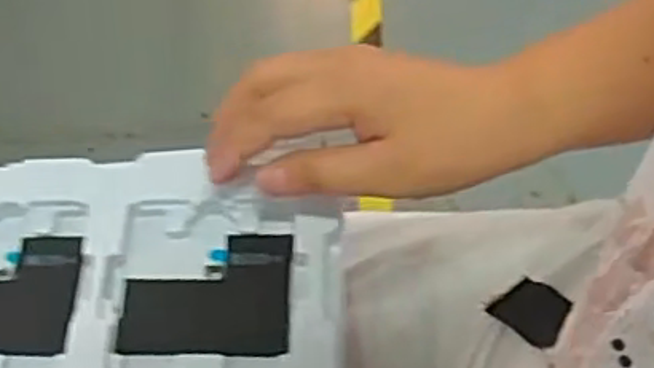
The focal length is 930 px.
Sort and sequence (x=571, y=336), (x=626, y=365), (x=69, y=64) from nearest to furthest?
(x=626, y=365) → (x=571, y=336) → (x=69, y=64)

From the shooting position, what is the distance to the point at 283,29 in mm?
1554

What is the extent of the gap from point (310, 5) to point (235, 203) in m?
1.161

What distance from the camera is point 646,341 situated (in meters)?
0.236

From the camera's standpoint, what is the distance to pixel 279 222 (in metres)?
0.445

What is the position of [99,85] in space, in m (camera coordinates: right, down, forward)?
(-0.353, -0.154, 1.440)

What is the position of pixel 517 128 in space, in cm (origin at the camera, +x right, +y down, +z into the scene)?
(7.9, -2.3, 39.1)

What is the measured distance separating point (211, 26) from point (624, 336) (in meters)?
1.342

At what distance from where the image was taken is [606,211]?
52.7 centimetres

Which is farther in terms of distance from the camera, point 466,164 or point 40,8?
point 40,8

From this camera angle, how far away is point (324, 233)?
17.05 inches

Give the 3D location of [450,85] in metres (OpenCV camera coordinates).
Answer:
(0.051, -0.041, 0.393)

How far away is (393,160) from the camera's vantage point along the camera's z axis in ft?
1.277

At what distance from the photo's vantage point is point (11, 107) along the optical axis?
1.388 m

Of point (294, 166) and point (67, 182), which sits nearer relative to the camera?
point (294, 166)

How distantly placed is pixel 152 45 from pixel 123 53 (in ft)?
0.156

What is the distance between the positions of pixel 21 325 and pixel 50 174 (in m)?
0.082

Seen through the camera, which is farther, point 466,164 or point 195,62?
point 195,62

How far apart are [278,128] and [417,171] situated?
0.202 ft

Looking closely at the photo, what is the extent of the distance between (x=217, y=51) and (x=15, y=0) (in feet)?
1.077

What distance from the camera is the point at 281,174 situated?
40.7 centimetres

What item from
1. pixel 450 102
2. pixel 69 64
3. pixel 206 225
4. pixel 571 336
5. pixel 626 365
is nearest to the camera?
pixel 626 365

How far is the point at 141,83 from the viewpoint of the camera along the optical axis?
4.818 feet
